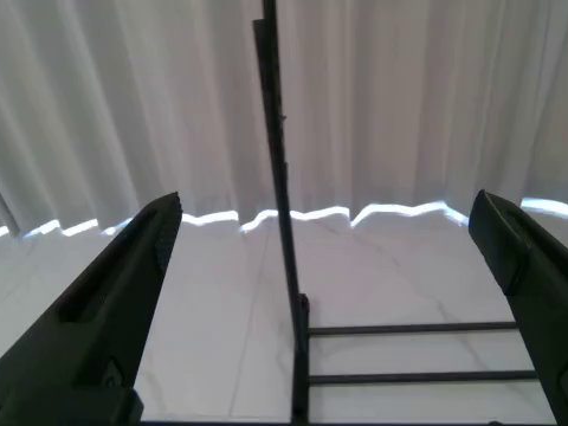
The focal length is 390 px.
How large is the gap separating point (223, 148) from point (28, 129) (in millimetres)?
680

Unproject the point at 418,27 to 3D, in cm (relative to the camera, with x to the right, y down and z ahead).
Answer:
(40.4, -55.5, 113.2)

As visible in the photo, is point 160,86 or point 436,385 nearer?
point 436,385

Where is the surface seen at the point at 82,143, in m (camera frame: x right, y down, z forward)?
(-0.710, -0.244, 1.369)

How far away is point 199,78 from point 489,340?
112.8 cm

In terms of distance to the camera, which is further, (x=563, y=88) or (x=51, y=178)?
(x=51, y=178)

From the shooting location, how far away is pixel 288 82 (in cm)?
122.3

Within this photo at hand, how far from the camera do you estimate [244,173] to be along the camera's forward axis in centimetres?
140.9

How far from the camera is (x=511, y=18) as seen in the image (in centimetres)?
109.1

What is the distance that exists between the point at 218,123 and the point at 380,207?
0.674 meters

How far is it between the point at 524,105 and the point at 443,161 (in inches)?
11.88

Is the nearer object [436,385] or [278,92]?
[278,92]

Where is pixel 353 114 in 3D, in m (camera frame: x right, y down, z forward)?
(0.231, -0.326, 1.262)

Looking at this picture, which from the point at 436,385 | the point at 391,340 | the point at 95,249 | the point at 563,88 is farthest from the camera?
the point at 95,249

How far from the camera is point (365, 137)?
1326 millimetres

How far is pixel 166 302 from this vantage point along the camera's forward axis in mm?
1141

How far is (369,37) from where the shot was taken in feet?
3.814

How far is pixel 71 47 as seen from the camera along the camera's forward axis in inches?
48.02

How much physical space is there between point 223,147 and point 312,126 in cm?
31.9

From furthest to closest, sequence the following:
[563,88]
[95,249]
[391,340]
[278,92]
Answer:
[95,249] → [563,88] → [391,340] → [278,92]

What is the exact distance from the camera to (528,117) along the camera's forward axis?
1.204m

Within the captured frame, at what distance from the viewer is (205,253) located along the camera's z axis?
4.368 ft

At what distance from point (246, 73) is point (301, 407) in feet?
3.223
